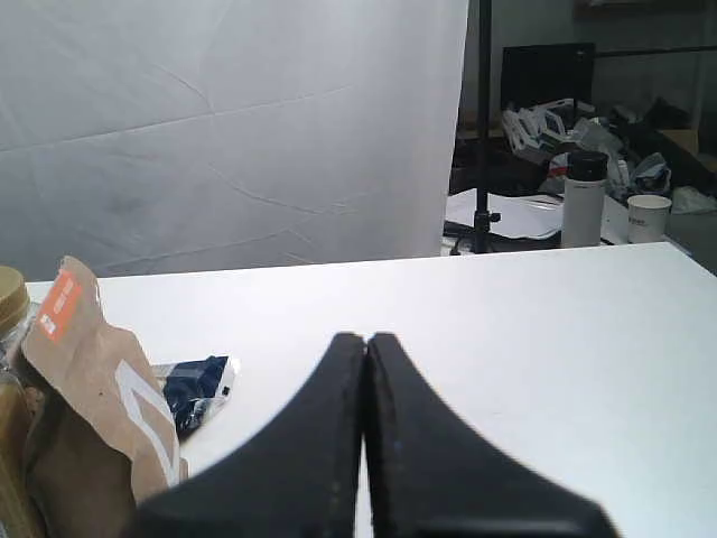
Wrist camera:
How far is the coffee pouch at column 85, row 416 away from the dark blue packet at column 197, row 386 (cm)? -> 20.3 centimeters
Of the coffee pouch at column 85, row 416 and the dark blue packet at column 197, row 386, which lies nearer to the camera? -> The coffee pouch
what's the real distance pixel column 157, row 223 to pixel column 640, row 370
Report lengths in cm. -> 85.6 centimeters
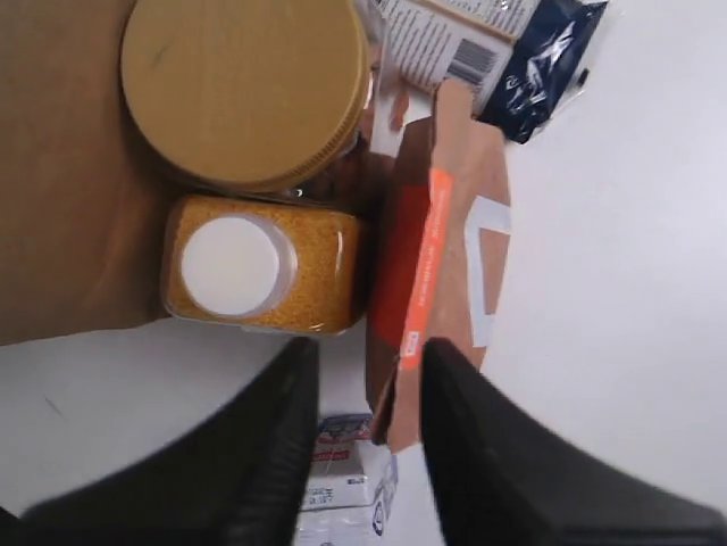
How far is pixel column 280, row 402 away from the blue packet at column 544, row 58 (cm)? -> 29.1 centimeters
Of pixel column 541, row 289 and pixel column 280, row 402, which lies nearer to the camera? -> Pixel column 280, row 402
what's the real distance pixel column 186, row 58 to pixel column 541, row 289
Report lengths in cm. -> 23.9 centimeters
